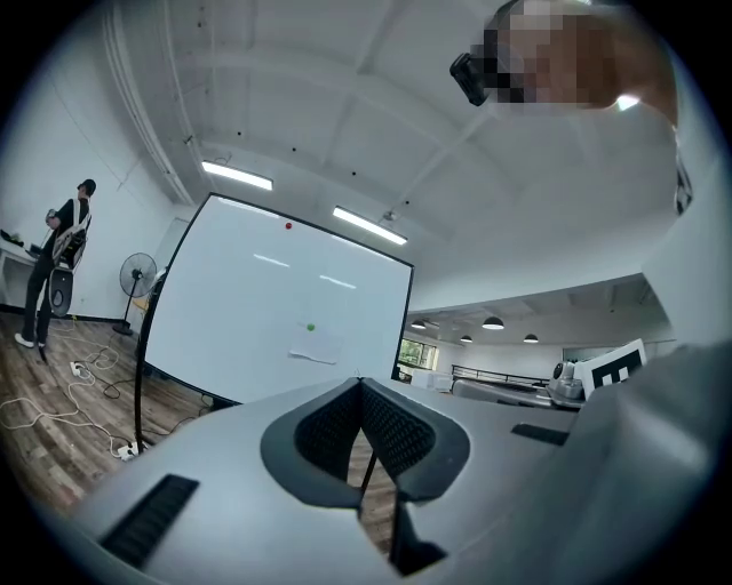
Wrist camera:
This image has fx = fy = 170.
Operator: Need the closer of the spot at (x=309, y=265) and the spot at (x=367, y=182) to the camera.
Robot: The spot at (x=309, y=265).
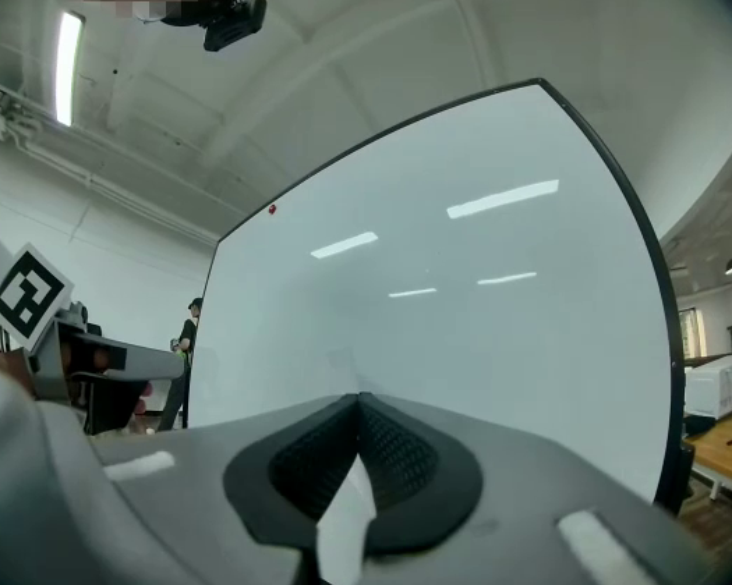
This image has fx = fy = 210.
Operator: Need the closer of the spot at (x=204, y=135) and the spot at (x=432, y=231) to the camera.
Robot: The spot at (x=432, y=231).
